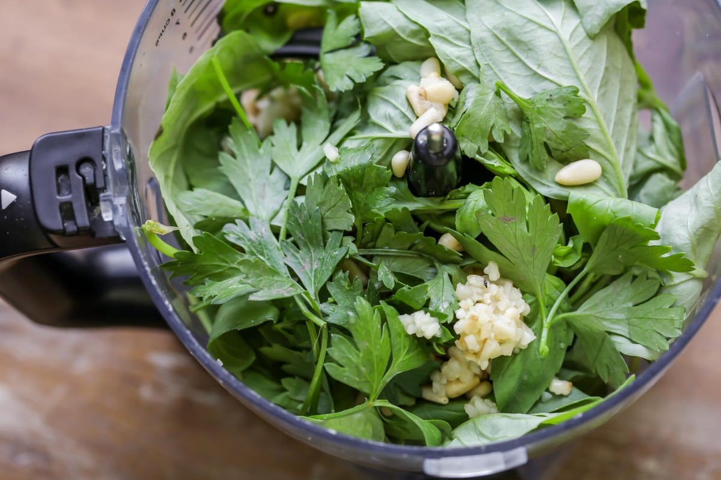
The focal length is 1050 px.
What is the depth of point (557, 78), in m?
0.276
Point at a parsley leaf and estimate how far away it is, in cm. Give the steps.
Position in the image: (307, 144)
Edges: (280, 237), (324, 93)
Apparent span = sqrt((324 - 280)^2 + (237 - 93)^2) = 151 px
True span: about 4.2 cm
Depth = focal length * true span / apparent span = 1050 * 4.2 / 151 = 29.2 cm
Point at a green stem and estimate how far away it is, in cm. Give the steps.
Position in the image: (316, 375)
Edges: (306, 414), (327, 326)
Apparent span = sqrt((327 - 306)^2 + (414 - 326)^2) = 90 px
True span: about 2.3 cm
Depth = focal length * true span / apparent span = 1050 * 2.3 / 90 = 26.8 cm
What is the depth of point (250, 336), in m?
0.286
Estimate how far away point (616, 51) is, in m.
0.285
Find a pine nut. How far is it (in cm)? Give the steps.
Position in the image: (579, 173)
Edges: (556, 179), (601, 168)
Apparent span = sqrt((601 - 556)^2 + (179 - 168)^2) = 46 px
True span: about 1.2 cm
Depth = focal length * true span / apparent span = 1050 * 1.2 / 46 = 27.4 cm
